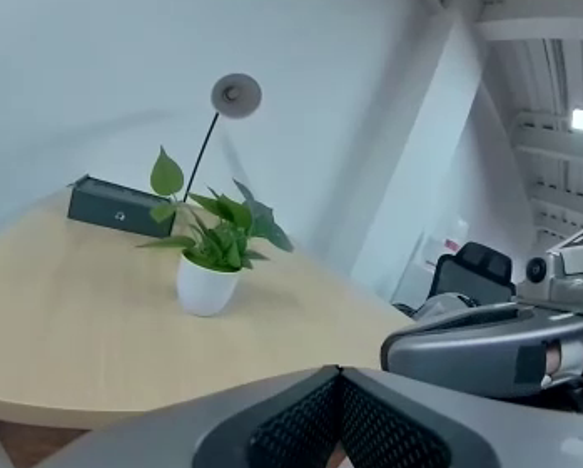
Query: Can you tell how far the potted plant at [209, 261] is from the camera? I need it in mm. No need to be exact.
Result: 378
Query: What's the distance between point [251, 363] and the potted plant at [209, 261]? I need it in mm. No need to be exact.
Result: 161
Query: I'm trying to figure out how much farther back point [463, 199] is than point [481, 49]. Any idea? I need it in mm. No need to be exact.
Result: 807
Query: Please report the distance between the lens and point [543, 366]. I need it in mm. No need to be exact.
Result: 66
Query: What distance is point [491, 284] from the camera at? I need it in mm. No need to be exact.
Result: 1109
